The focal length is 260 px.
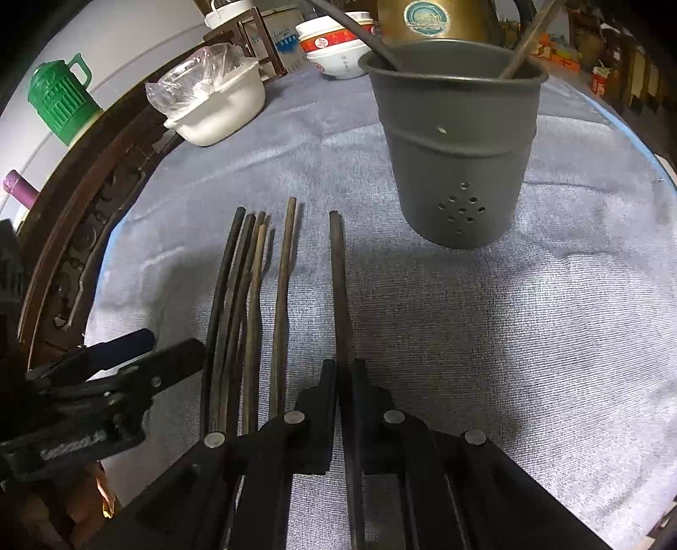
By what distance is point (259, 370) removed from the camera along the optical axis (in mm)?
143

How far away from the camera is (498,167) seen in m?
0.08

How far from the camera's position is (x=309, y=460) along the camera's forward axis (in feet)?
0.21

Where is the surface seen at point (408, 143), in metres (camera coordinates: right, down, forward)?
(0.027, -0.063, 0.090)

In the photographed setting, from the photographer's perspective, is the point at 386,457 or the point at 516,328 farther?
the point at 516,328

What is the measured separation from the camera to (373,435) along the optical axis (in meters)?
0.07

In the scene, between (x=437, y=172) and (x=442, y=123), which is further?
(x=437, y=172)

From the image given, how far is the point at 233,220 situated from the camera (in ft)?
0.64

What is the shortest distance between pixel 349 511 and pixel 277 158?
290 mm

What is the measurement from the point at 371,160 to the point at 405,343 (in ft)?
0.48

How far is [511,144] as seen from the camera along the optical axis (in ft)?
0.23

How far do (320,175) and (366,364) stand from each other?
15.4 cm

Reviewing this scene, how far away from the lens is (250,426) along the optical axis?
12.8 cm

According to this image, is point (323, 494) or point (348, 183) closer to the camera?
point (323, 494)

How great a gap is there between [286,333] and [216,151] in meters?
0.32

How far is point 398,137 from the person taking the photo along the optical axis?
0.303 feet

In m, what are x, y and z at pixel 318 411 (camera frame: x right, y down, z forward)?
(-0.008, 0.038, 0.082)

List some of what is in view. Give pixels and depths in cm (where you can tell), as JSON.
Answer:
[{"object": "green jug", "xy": [61, 100]}, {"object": "grey perforated utensil holder", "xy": [456, 153], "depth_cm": 7.9}]
